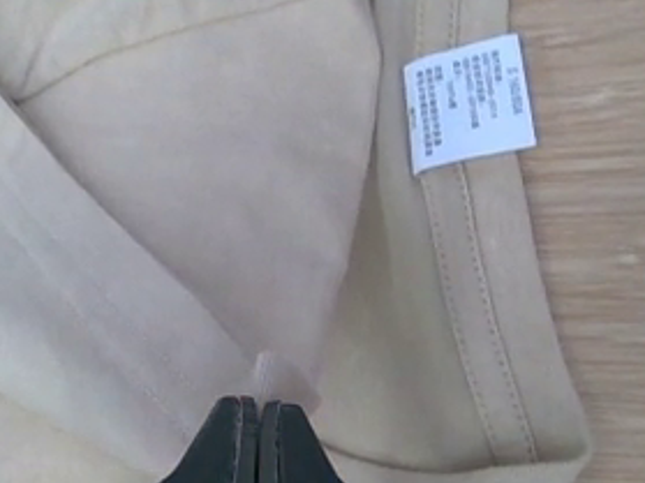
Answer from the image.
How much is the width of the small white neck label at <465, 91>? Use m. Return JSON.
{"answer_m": 0.03}

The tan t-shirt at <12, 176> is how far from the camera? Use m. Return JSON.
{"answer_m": 0.27}

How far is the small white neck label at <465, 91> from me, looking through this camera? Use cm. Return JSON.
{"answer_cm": 23}

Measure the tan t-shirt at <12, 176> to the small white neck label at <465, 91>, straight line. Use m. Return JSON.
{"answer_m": 0.13}

